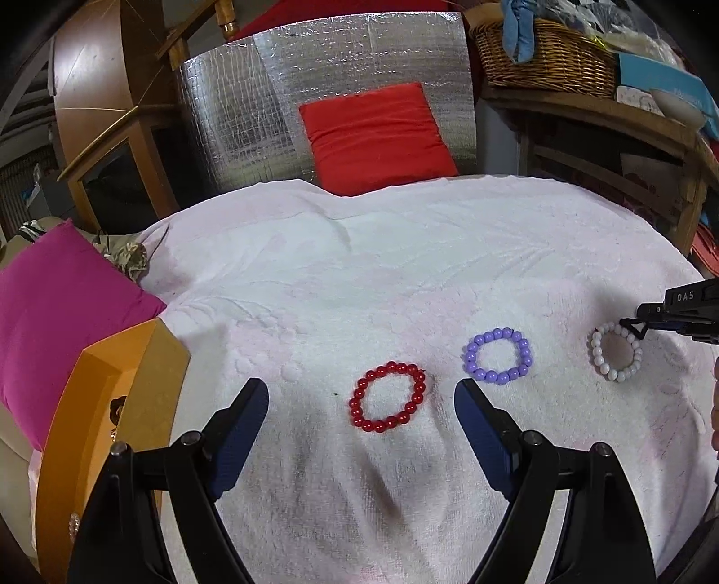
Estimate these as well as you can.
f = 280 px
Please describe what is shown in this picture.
Three beaded bracelets in red, purple and white lie on a white cloth between cushions and an open yellow box, with gripper jaws in the foreground and another black gripper at the right.
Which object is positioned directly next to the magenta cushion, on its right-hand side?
The open yellow box
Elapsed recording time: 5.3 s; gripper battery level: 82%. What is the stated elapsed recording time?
5.3 s
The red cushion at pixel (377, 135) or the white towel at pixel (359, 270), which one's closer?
The white towel
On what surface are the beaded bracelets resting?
A white, towel-like cloth
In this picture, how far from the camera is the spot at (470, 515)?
Approximately 0.120 metres
